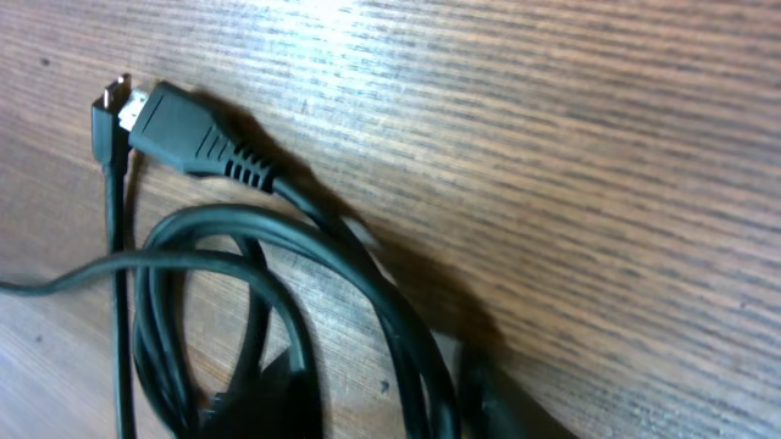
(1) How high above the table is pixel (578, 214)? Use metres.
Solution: 0.000
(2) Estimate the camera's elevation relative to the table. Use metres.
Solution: 0.086
